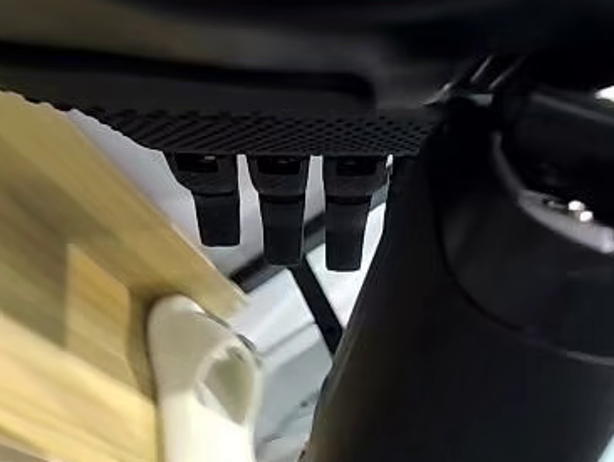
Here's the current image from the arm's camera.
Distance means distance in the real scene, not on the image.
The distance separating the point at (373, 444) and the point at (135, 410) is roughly 14.9 inches.
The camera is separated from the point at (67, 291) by 16.4 inches.
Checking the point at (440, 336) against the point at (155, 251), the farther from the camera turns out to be the point at (155, 251).
